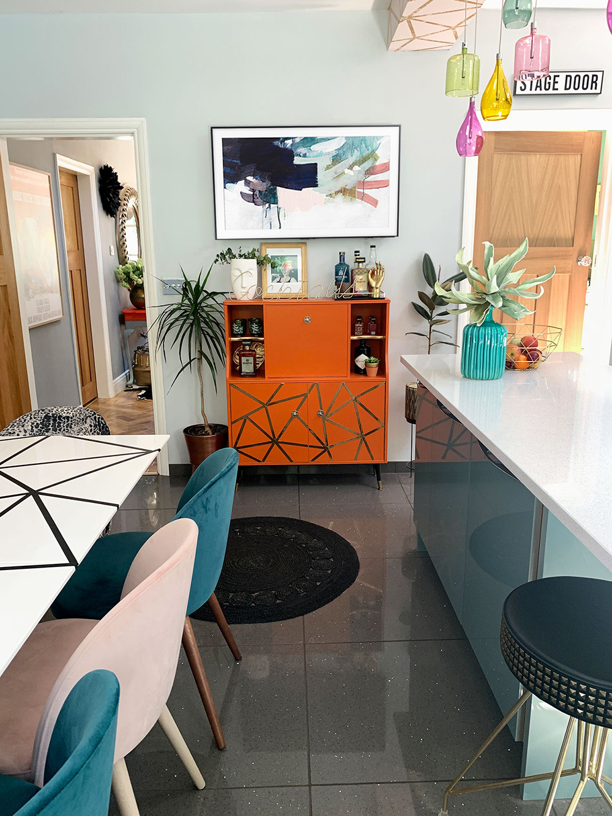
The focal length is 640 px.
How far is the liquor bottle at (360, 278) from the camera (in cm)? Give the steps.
Opposite edges: (359, 255), (360, 295)
True span ~ 24.9 cm
Span in the image = sqrt((360 - 359)**2 + (295 - 255)**2) = 40 px
Distance from the camera = focal length * true span / span in the image = 640 * 24.9 / 40 = 398.4 cm
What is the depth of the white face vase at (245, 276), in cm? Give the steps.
Opposite edges: (243, 258), (244, 300)
True span ~ 25.8 cm
Span in the image = sqrt((244 - 243)**2 + (300 - 258)**2) = 42 px
Distance from the camera = focal length * true span / span in the image = 640 * 25.8 / 42 = 393.1 cm
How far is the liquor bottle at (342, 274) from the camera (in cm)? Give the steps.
Opposite edges: (341, 251), (342, 292)
True span ~ 25.9 cm
Span in the image = sqrt((342 - 341)**2 + (292 - 251)**2) = 41 px
Distance from the camera = focal length * true span / span in the image = 640 * 25.9 / 41 = 404.3 cm
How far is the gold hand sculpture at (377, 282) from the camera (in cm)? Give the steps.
Opposite edges: (378, 261), (373, 298)
True span ~ 23.0 cm
Span in the image = sqrt((378 - 373)**2 + (298 - 261)**2) = 37 px
Distance from the camera = focal length * true span / span in the image = 640 * 23.0 / 37 = 397.8 cm
